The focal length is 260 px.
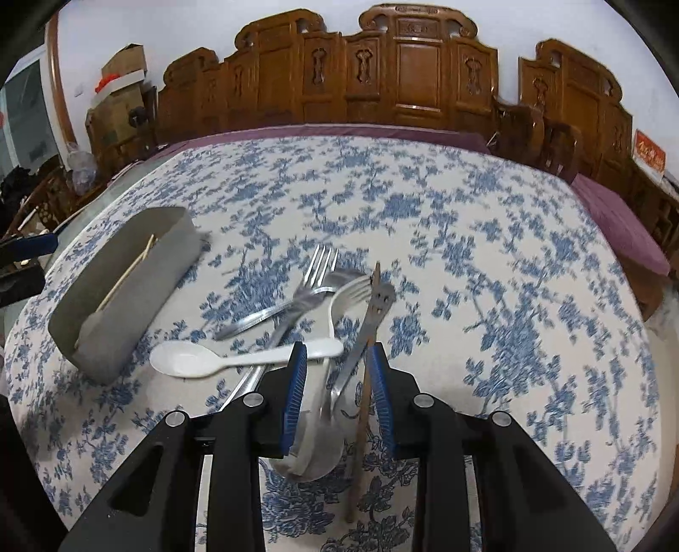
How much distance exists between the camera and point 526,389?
0.15 metres

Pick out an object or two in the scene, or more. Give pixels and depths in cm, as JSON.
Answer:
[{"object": "white plastic spoon", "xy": [187, 361], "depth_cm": 18.1}]

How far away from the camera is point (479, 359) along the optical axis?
0.17 metres

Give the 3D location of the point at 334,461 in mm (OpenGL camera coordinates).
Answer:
(-2, -102, -127)

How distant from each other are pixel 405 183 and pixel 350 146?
196 millimetres

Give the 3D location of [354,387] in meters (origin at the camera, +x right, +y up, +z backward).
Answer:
(0.011, -0.068, -0.166)

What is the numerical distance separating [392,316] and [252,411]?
149 millimetres

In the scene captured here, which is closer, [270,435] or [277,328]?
[270,435]

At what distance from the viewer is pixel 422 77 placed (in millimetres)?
814

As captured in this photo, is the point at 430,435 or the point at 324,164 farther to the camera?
the point at 324,164

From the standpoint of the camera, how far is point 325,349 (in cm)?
16.7

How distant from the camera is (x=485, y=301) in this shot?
203 millimetres

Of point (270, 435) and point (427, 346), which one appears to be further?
point (427, 346)

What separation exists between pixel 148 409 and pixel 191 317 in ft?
0.31

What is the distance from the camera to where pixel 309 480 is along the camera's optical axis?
11.6 cm

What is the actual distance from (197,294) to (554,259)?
0.40 meters

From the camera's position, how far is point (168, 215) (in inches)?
10.68

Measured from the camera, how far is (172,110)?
1233 mm
